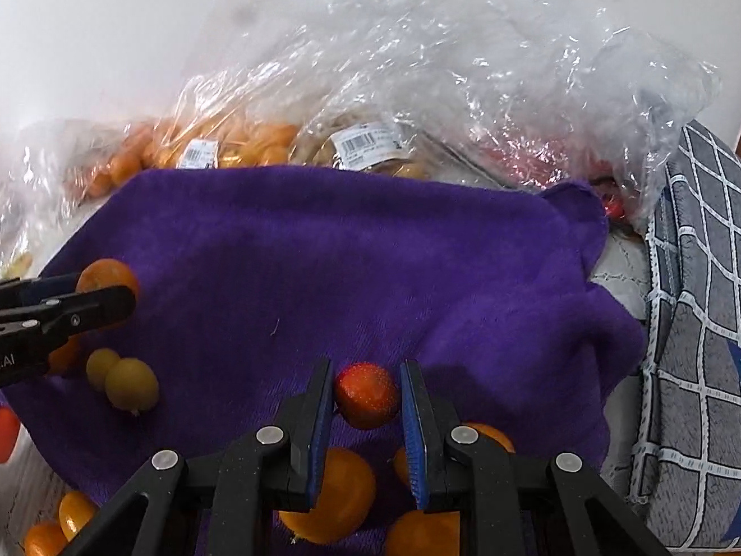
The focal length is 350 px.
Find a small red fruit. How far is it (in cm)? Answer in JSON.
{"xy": [367, 395], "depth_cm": 10.7}
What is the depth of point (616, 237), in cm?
20.8
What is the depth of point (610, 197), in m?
0.201
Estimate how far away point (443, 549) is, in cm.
7.8
